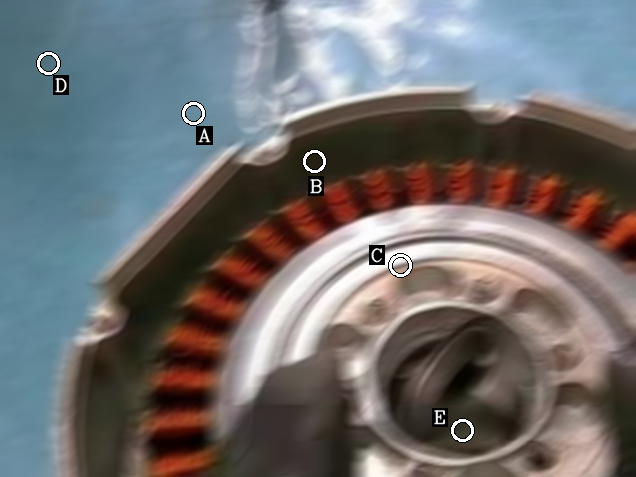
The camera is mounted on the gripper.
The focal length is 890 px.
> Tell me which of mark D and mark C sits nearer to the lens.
Mark C
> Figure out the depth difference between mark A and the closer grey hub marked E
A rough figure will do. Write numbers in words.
Seven centimetres
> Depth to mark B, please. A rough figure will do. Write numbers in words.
Thirteen centimetres
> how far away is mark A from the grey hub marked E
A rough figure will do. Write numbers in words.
Ten centimetres
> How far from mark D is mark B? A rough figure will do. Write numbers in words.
Eight centimetres
